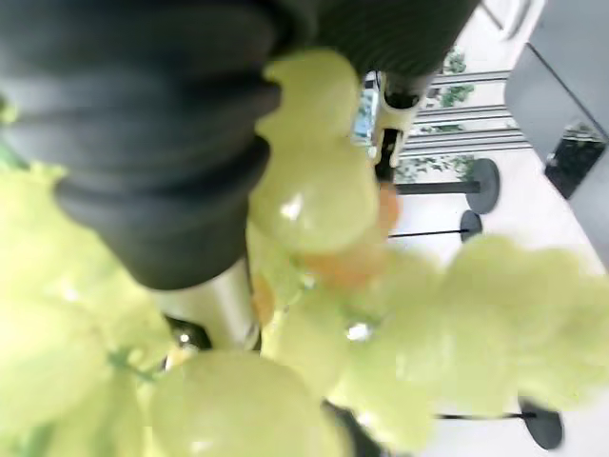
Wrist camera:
<question>Guess how far the surface at <45, 43> is from the lens. Report lengths in mm. Digits only.</question>
<answer>40</answer>
<question>The surface at <243, 336> — depth (mm)? Digits only.</question>
<answer>78</answer>
<question>Next, the distance between the surface at <141, 343> and the surface at <45, 43>. Report lengths in mm. Digits only.</question>
<answer>68</answer>
<question>Checking: how far is the surface at <193, 252> from my camera right now (mm)? Digits only.</question>
<answer>61</answer>
<question>Tell me how far into the scene the surface at <237, 58> sits, measured from the camera. Report lengths in mm. Digits only.</question>
<answer>49</answer>
